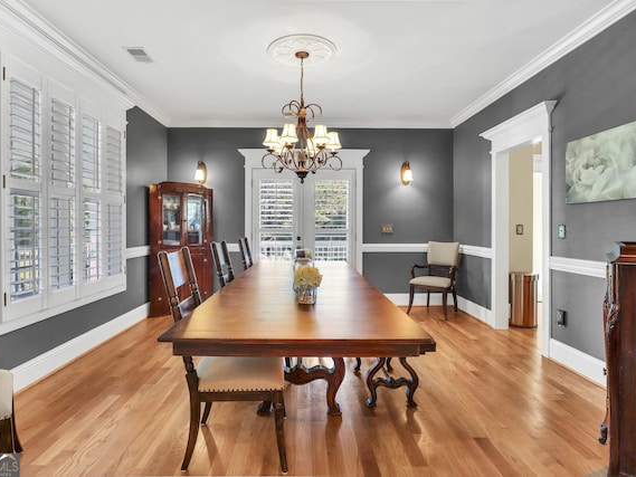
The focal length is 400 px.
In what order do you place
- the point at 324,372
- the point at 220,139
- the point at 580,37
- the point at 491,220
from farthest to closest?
the point at 220,139
the point at 491,220
the point at 580,37
the point at 324,372

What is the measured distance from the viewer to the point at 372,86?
444 cm

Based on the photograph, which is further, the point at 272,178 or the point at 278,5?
the point at 272,178

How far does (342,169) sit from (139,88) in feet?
9.42

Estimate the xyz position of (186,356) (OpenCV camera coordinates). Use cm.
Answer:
(-57, 51, 172)

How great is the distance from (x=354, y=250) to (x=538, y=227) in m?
2.99

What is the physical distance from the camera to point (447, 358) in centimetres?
364

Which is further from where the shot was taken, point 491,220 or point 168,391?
point 491,220

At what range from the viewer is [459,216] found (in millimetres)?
5790

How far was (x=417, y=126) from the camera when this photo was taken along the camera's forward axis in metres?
5.97

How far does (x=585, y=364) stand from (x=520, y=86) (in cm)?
272

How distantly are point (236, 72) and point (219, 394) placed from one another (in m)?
3.22

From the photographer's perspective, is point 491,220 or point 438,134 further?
point 438,134

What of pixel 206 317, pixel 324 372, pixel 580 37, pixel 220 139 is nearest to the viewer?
pixel 206 317

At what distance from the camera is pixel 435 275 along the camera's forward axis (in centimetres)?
592

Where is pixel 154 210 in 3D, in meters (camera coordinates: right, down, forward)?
(-2.07, -0.35, 5.03)

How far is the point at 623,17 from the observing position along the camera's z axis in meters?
2.84

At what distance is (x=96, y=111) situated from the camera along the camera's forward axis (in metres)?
3.84

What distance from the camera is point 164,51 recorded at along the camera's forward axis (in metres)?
3.53

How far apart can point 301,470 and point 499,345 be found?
9.43ft

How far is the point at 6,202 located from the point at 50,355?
50.6 inches

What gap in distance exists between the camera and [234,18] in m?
2.98

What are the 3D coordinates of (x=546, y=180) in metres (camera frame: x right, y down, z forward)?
(2.07, -0.53, 3.72)
